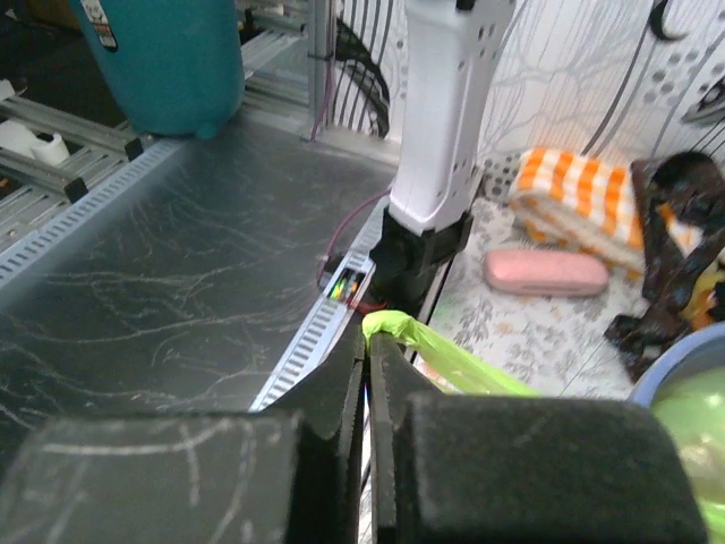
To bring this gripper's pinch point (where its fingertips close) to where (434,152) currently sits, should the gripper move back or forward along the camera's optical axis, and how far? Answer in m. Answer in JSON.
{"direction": "forward", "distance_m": 0.232}

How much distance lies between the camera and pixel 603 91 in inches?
24.33

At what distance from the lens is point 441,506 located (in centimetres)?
3.0

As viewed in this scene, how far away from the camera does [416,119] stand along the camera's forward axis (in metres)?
0.374

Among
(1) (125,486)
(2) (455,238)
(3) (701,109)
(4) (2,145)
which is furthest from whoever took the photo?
(4) (2,145)

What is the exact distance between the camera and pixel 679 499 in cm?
3.0

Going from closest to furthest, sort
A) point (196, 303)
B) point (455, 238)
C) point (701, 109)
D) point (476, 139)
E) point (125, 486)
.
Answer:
point (125, 486), point (476, 139), point (455, 238), point (196, 303), point (701, 109)

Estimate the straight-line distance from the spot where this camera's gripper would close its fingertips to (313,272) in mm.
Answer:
418

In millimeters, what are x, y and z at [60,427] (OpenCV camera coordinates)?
(-24, 12, 34)

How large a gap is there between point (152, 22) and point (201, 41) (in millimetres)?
67

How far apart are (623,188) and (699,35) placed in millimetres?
195

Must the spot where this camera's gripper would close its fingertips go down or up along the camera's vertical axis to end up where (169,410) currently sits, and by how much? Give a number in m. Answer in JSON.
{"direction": "down", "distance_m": 0.112}

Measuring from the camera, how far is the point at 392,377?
0.096 meters

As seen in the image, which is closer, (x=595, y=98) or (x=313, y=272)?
(x=313, y=272)

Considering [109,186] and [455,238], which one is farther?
[109,186]

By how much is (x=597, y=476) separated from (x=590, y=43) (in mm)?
704

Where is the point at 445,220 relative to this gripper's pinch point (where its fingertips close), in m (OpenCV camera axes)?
(0.080, -0.075, 0.284)

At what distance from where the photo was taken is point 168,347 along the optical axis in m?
0.476

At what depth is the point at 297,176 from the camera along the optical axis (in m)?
0.685

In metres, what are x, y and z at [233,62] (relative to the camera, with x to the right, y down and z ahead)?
(-0.206, -0.340, 0.689)

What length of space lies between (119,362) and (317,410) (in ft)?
1.506

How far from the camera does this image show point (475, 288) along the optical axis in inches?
22.51

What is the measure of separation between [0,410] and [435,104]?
0.490 metres

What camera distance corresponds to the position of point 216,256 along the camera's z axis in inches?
22.22

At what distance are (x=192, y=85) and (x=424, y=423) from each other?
73.5 cm

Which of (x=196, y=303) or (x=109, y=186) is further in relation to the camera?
(x=109, y=186)

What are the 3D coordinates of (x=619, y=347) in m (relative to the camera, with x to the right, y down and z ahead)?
(0.314, 0.085, 0.537)
